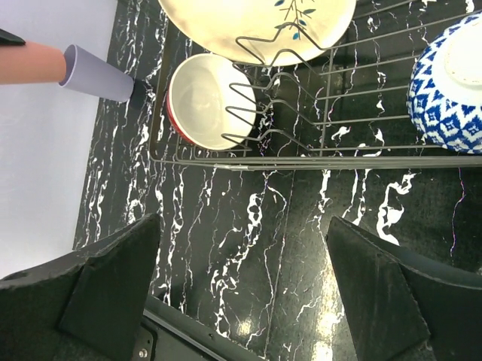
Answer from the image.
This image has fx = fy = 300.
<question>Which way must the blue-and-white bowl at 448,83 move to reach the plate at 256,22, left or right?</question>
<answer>left</answer>
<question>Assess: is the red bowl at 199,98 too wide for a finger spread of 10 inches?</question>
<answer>no</answer>
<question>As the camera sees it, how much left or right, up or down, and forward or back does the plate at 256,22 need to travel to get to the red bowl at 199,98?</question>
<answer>2.7 inches to the left, 2.9 inches down, 1.6 inches forward</answer>
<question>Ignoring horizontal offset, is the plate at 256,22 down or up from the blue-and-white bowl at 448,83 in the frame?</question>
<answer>up</answer>
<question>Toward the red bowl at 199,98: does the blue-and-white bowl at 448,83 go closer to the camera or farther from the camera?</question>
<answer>farther</answer>
